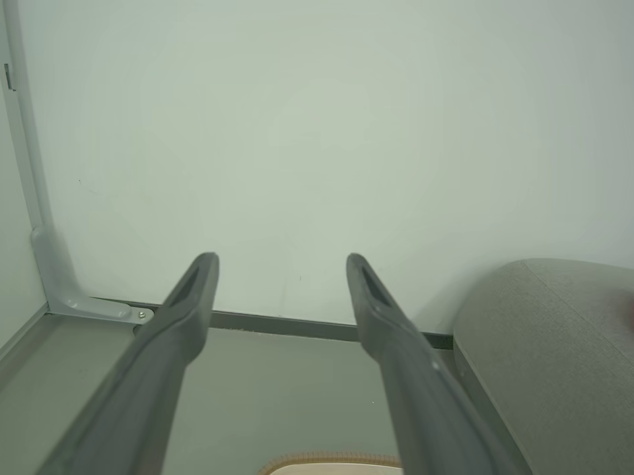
Comparing how far the spot at pixel (189, 450) and the spot at pixel (267, 249) are from the camera, the farther is the spot at pixel (267, 249).
The spot at pixel (485, 379) appears at a camera distance of 0.61 metres.
Measured from the camera, the spot at pixel (246, 189) is 0.57 metres away.
The z-distance from the camera to the spot at pixel (237, 395) is 0.59 metres.
Straight-line distance, the spot at pixel (377, 416) to the spot at pixel (485, 379): 0.21 metres.
Relative to the camera, the spot at pixel (377, 416) sits at a depth of 0.63 metres.
The 3D distance between the spot at pixel (246, 189) and the spot at pixel (237, 395) comes to 0.39 metres.
